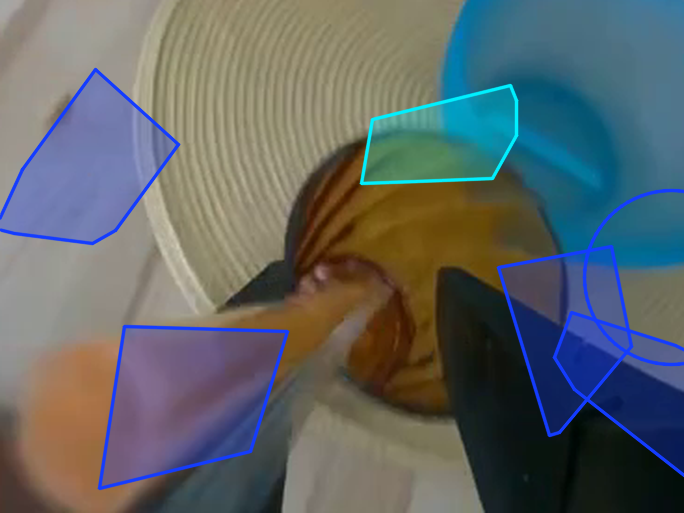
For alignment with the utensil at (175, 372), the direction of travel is left.
